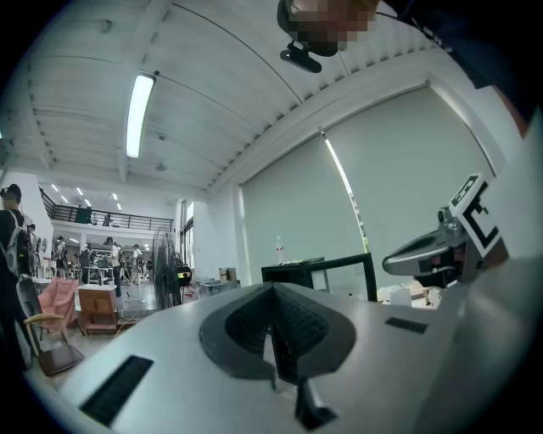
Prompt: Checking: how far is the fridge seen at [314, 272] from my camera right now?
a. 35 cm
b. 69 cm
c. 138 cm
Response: b. 69 cm

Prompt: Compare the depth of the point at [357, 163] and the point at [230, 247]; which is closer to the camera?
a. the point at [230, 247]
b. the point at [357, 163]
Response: b. the point at [357, 163]

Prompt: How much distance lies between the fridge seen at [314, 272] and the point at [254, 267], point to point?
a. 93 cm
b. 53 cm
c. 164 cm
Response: c. 164 cm

